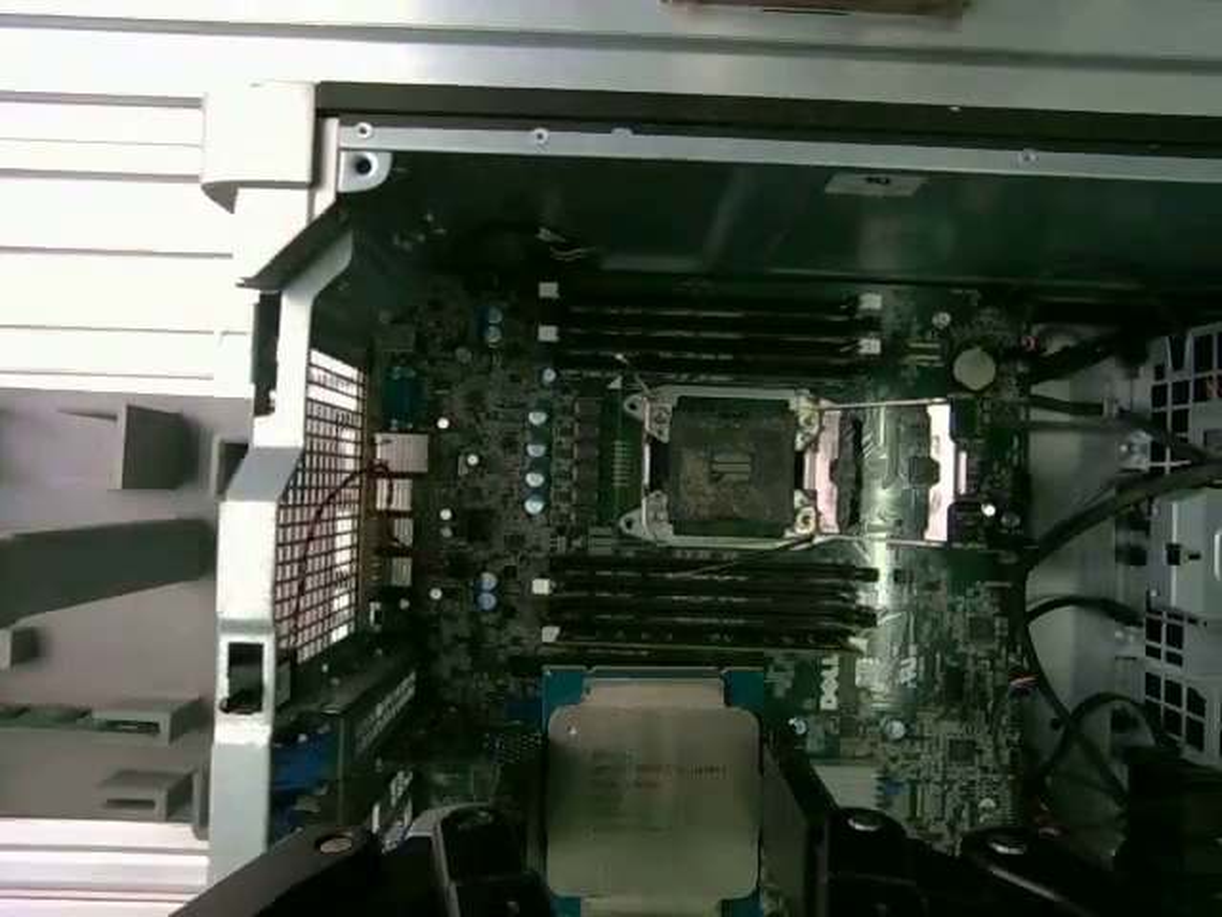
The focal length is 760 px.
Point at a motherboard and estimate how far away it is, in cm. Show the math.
Location: (646, 472)
Edges: (377, 548), (999, 569)
Apparent size = √((999 - 377)² + (569 - 548)²) = 622 px
True size ≈ 29.1 cm
Distance = focal length × true size / apparent size = 760 × 29.1 / 622 = 35.6 cm
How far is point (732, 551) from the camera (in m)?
0.358
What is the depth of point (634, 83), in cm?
38.6
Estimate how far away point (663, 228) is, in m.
0.293
